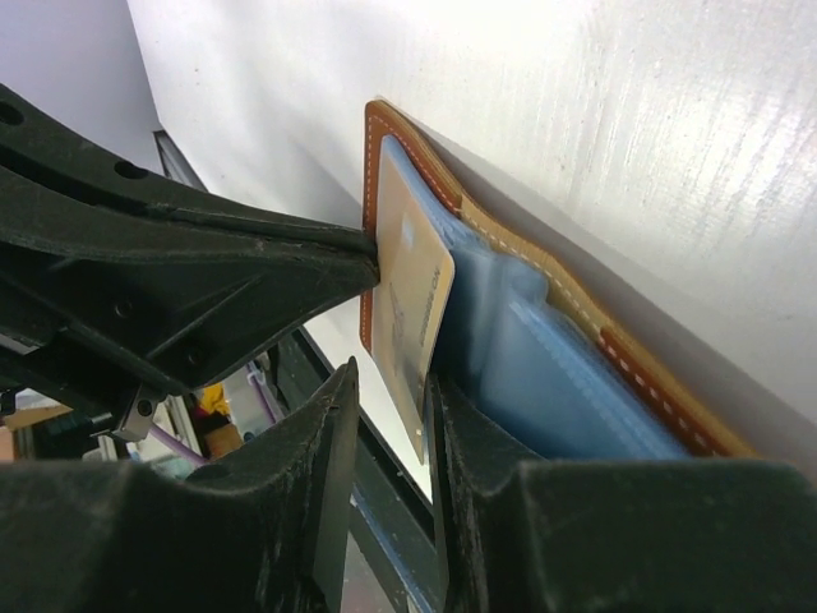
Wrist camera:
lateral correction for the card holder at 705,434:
right
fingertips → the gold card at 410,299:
0.025 m
